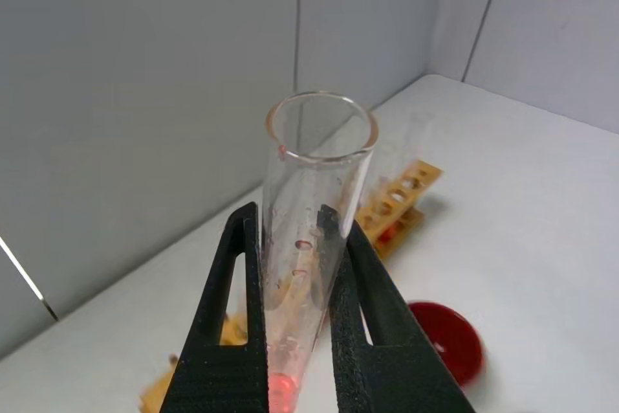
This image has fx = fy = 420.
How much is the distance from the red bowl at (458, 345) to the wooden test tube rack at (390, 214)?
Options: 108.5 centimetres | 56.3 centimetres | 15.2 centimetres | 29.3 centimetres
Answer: 15.2 centimetres
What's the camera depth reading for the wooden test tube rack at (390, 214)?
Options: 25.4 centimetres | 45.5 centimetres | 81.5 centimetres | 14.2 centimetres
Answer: 45.5 centimetres
